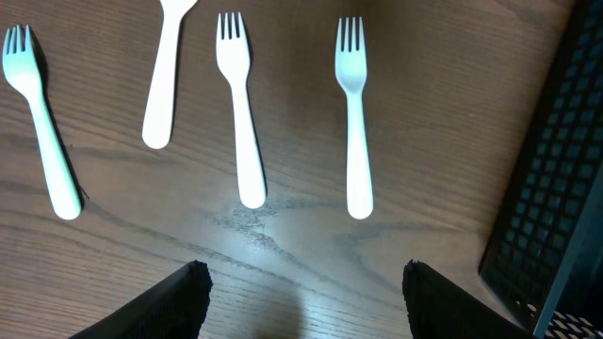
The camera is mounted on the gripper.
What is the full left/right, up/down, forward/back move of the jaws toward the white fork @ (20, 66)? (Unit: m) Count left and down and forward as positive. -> (0.220, -0.041, 0.176)
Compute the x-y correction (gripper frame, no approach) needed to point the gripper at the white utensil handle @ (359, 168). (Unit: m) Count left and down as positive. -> (-0.047, 0.040)
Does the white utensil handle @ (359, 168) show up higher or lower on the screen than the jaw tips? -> Higher.
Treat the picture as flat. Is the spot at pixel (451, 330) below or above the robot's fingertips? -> Below.
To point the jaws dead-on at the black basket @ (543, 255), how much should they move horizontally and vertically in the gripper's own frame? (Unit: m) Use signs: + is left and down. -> (-0.163, 0.071)
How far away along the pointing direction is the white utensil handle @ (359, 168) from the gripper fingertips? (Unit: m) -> 0.163
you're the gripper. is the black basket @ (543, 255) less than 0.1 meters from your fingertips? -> Nope.
